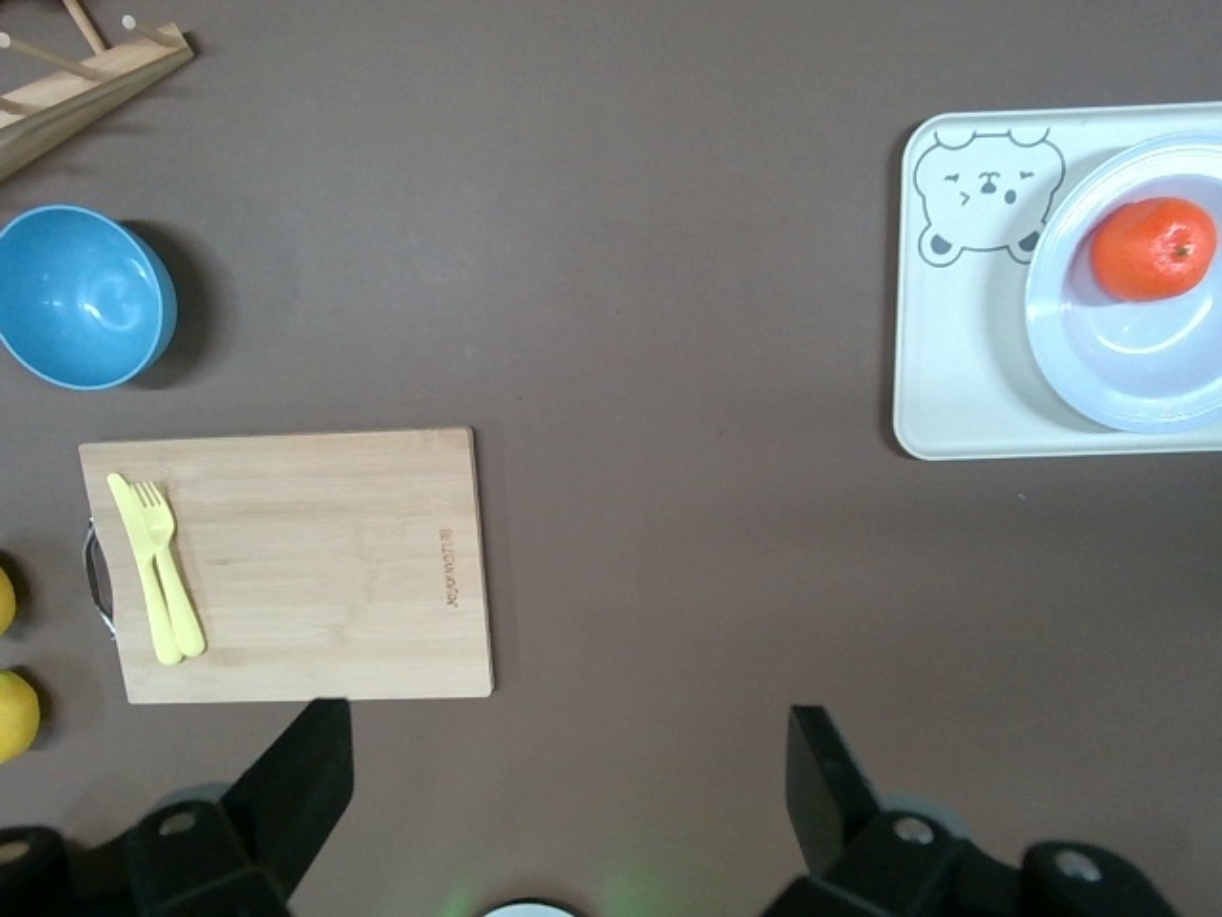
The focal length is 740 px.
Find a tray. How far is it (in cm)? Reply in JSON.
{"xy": [986, 176], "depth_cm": 56.8}
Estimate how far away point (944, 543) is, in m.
0.626
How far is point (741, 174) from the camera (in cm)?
57.2
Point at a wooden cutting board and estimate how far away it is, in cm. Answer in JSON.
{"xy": [329, 549], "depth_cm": 62.5}
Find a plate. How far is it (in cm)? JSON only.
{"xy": [1135, 367], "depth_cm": 59.3}
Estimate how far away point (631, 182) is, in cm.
57.4
